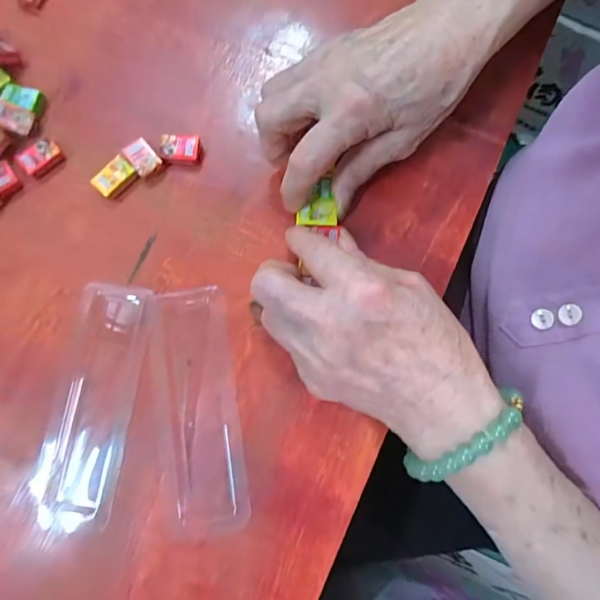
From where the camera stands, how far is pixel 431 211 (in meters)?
0.271

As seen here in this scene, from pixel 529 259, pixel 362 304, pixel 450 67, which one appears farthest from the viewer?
pixel 529 259

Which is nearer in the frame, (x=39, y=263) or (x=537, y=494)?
(x=537, y=494)

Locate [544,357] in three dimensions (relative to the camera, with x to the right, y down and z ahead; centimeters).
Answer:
(14.2, 3.3, 24.6)

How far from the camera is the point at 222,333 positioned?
9.95 inches

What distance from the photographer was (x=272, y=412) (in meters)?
0.246

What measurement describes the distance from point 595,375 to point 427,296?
0.096 metres

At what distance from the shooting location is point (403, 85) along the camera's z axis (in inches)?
8.46

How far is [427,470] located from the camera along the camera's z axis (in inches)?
8.61

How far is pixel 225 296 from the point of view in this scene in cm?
25.7

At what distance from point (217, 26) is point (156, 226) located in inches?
5.95

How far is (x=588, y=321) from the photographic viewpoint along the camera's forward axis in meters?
0.233

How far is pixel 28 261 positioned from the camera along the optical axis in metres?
0.269

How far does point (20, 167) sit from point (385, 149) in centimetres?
23.3

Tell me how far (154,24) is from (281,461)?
0.310m

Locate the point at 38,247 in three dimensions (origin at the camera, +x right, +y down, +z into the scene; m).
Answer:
(-0.168, -0.034, 0.271)

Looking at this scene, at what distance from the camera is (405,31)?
0.220 metres

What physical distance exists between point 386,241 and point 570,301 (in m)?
0.112

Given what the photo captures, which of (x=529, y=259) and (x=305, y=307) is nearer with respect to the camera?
(x=305, y=307)

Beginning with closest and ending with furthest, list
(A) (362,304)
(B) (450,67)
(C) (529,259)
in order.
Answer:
(A) (362,304) → (B) (450,67) → (C) (529,259)

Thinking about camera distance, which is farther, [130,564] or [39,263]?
[39,263]

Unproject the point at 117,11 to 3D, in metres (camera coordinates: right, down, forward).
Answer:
(-0.131, -0.207, 0.303)

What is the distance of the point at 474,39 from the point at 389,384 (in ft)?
0.602
